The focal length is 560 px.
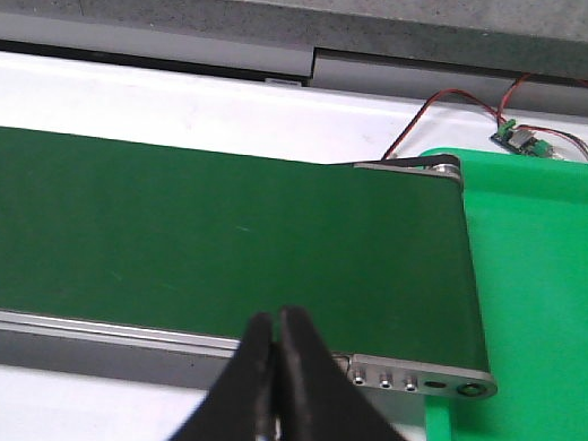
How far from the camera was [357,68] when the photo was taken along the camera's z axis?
556 mm

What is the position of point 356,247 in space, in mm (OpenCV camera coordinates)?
(40, 17, 358)

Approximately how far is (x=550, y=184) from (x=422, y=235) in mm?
178

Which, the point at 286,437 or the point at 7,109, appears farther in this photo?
the point at 7,109

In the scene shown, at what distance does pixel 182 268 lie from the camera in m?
0.335

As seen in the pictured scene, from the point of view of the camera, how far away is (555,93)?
22.10 inches

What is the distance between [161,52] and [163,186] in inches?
9.55

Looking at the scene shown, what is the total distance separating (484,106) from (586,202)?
0.139 metres

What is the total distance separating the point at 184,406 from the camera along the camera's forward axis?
0.351 m

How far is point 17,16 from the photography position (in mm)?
538

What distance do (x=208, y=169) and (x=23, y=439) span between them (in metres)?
0.201

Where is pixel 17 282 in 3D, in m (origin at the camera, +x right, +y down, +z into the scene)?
(-0.159, 0.035, 0.318)

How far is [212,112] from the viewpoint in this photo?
534mm

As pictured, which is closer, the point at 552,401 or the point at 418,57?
the point at 552,401

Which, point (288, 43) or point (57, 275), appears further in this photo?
point (288, 43)

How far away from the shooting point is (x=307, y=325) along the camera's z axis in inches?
4.05

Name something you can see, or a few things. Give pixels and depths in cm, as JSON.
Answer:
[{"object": "green tray", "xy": [548, 305], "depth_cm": 41.8}, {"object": "small wired circuit board", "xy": [526, 141], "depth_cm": 52.6}, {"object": "green conveyor belt", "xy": [175, 238], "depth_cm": 34.9}]

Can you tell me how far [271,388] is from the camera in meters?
0.087
